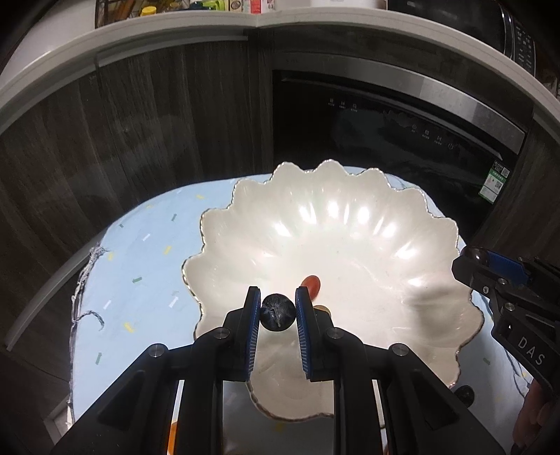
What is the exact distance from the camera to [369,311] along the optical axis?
19.4 cm

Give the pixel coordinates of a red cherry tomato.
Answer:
[313,284]

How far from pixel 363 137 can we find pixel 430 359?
1.428ft

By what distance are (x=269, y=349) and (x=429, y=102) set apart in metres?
0.46

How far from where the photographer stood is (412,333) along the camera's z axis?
0.544 ft

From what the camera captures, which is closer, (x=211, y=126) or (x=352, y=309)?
(x=352, y=309)

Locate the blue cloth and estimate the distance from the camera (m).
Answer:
(139, 265), 0.237 m

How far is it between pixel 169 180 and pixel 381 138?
47.6cm

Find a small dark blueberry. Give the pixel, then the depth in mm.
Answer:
[278,312], 111 mm

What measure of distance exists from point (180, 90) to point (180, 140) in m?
0.11

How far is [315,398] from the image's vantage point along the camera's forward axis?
0.381 ft

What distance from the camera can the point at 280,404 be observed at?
10.1cm

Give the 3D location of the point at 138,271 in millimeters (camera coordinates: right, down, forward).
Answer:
(-174, 40, 232)

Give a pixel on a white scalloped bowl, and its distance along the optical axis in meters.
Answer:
(350, 245), 0.252 meters

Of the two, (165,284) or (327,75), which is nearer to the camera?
(165,284)

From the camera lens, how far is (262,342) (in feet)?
0.55

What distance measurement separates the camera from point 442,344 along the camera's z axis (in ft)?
0.42

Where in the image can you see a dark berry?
(463, 393)

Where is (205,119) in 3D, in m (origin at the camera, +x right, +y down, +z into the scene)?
(-0.161, -0.276, 0.423)

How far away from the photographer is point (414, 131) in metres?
0.32

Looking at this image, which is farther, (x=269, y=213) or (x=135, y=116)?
(x=135, y=116)

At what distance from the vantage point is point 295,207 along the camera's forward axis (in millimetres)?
264
